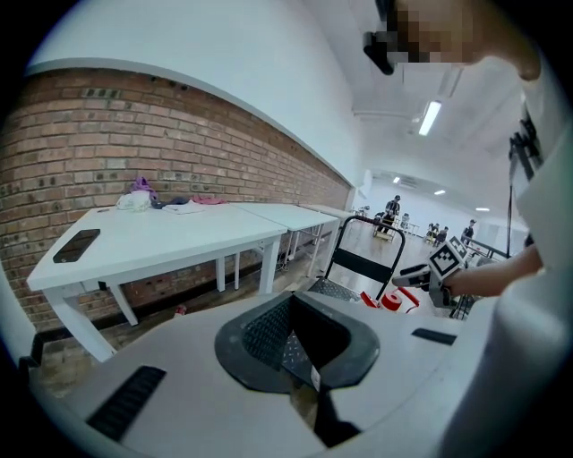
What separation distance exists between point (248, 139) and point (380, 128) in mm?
4154

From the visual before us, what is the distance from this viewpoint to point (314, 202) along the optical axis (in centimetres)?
212.2

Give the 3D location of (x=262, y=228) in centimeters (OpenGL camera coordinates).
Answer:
(-10.3, -0.1, -52.0)

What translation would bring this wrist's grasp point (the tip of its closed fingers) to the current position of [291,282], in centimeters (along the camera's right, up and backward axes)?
(1.7, -52.4, -126.5)

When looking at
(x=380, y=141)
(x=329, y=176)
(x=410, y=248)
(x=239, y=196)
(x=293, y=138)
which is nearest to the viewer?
(x=239, y=196)

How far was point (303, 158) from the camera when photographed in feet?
4.987

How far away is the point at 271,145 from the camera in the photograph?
1.081 meters

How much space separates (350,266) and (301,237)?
1.136 meters

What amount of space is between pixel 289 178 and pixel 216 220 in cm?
110.3

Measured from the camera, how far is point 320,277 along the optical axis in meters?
1.241

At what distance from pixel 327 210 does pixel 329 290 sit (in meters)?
0.969

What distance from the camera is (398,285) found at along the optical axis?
282mm

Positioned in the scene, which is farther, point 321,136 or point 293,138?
point 321,136

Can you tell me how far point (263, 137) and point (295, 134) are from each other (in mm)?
306

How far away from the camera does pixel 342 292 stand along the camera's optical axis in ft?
3.492

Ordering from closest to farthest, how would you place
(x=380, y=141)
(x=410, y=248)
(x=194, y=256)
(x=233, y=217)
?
(x=194, y=256) < (x=233, y=217) < (x=380, y=141) < (x=410, y=248)

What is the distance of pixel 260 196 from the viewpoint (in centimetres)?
118.4

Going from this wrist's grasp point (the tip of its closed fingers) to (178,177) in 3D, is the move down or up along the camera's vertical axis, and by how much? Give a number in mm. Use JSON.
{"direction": "up", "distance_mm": 344}

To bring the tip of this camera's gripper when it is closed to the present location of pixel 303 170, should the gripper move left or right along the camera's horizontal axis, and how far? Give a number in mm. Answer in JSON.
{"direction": "right", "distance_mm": 178}

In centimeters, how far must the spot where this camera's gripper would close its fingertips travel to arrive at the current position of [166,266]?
33.1

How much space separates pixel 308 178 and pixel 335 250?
1.084 meters

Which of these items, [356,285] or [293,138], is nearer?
[293,138]

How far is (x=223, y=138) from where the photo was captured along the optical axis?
2.434 ft

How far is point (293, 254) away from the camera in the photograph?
1.885 m

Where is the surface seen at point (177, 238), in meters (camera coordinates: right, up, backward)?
(-0.297, -0.027, -0.299)

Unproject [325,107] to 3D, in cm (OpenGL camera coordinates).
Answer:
(44.4, 147.7, -129.2)

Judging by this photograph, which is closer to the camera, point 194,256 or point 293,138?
point 194,256
